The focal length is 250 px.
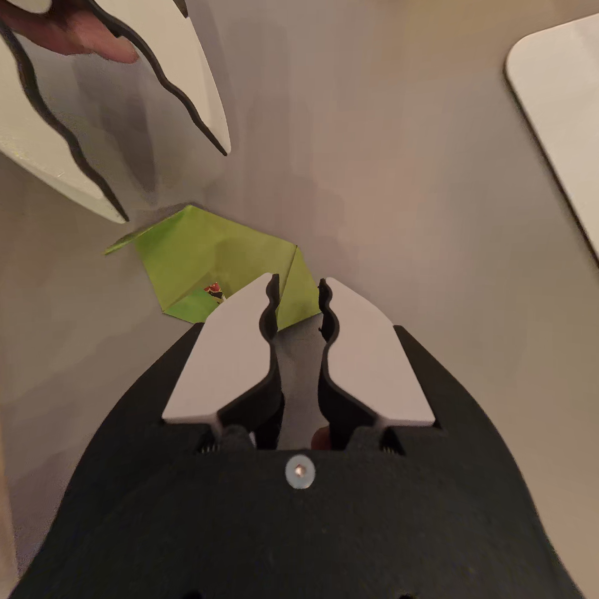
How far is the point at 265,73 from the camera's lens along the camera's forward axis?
197 mm

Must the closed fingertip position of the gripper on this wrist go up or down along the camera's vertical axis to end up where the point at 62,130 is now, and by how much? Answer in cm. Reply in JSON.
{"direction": "up", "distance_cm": 6.6}

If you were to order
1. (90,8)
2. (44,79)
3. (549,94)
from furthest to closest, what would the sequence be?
(44,79) → (549,94) → (90,8)

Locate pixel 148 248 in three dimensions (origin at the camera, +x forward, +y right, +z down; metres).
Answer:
(0.180, -0.109, -0.036)

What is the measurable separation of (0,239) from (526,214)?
37.9 centimetres

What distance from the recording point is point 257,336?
3.40 inches

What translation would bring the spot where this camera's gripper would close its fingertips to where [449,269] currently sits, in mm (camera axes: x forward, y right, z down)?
(28, 102, -10)

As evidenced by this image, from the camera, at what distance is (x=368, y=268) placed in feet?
0.571

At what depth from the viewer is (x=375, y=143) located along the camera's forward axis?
0.186 meters

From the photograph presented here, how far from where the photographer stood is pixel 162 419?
0.062 metres

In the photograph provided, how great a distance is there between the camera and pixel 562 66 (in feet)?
0.605

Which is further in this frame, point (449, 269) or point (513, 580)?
point (449, 269)

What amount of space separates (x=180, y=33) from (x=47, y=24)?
0.256 feet

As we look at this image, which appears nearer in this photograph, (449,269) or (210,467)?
(210,467)

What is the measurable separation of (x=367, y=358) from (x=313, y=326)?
0.092 metres

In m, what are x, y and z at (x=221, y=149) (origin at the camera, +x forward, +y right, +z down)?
(0.150, -0.046, -0.090)

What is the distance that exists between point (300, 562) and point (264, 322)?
0.216 feet

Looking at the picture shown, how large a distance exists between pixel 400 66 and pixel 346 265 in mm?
163

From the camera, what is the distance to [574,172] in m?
0.173

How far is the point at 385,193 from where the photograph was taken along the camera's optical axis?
0.181 metres

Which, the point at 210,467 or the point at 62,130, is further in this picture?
the point at 62,130

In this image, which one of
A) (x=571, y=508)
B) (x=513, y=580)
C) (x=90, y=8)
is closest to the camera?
(x=513, y=580)

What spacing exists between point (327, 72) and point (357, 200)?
108mm

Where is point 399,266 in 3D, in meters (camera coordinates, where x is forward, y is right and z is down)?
(0.173, 0.069, -0.023)

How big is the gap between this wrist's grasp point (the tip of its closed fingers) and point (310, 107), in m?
0.145

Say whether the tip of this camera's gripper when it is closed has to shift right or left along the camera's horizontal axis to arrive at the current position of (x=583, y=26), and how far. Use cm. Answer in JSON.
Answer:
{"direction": "right", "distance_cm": 21.2}

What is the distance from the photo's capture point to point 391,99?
19.0 cm
